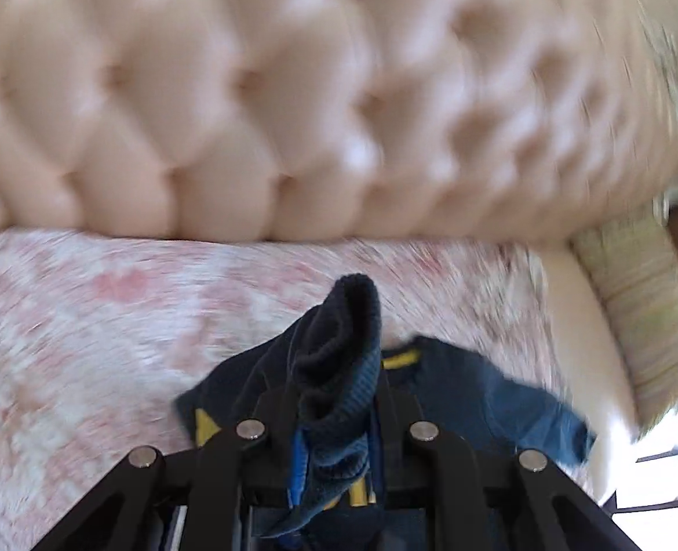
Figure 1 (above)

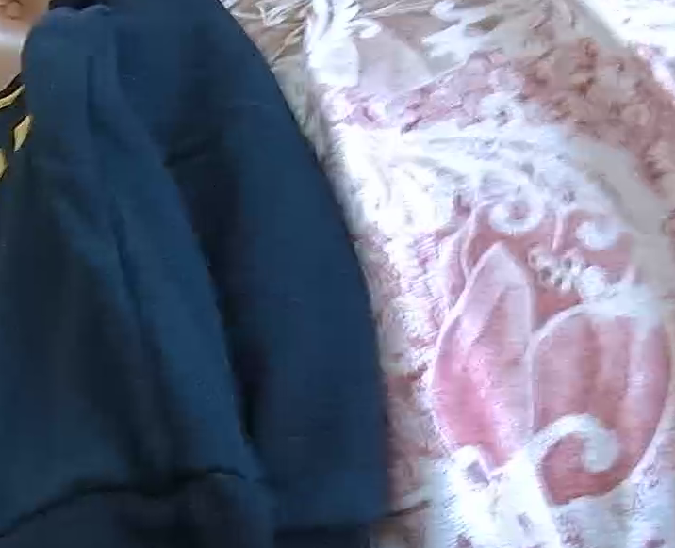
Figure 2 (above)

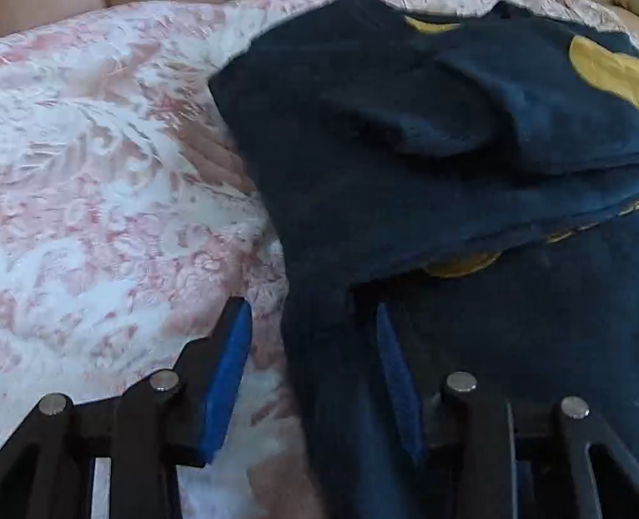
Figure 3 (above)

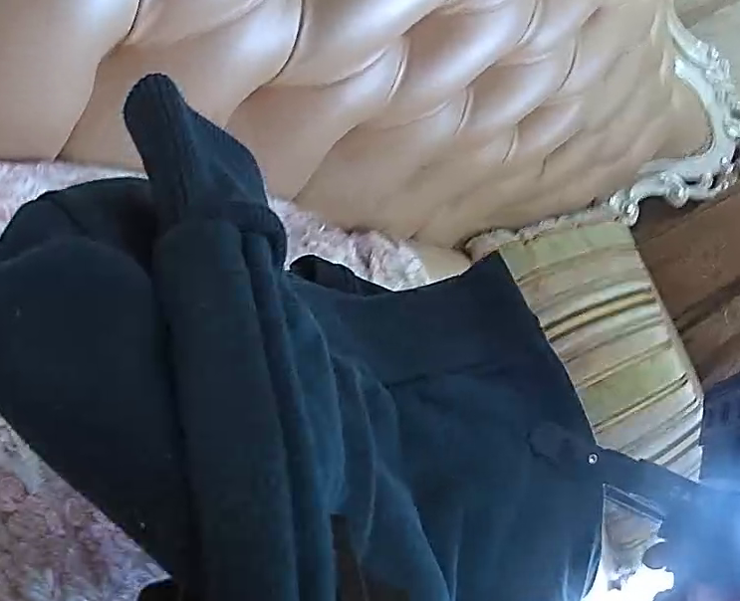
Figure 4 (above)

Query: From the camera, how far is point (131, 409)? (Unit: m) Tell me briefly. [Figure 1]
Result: Point (131, 409) lies at roughly 0.295 m from the camera.
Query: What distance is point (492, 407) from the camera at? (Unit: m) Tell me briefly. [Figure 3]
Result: The camera is separated from point (492, 407) by 0.071 m.
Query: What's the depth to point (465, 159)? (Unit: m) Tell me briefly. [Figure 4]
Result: Point (465, 159) has a depth from the camera of 0.785 m.
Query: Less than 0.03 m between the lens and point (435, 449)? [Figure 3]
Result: no
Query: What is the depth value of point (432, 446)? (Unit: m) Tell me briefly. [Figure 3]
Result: The depth at point (432, 446) is 0.066 m.
